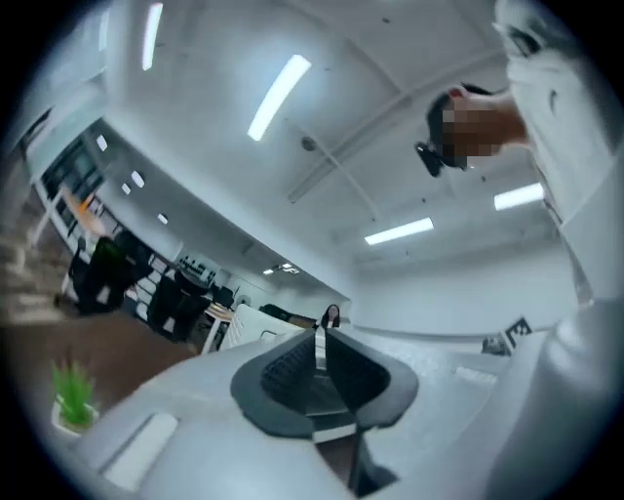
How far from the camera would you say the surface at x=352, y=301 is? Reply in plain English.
The distance from the camera to the surface at x=352, y=301 is 3.60 meters.
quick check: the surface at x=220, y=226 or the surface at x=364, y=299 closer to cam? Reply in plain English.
For the surface at x=220, y=226 versus the surface at x=364, y=299, closer to the camera is the surface at x=364, y=299.
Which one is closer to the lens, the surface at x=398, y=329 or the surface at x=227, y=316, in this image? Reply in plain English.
Of the surface at x=227, y=316 and the surface at x=398, y=329, the one nearer the lens is the surface at x=227, y=316.
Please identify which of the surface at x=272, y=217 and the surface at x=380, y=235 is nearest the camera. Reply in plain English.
Of the surface at x=380, y=235 and the surface at x=272, y=217, the one nearer the lens is the surface at x=380, y=235.
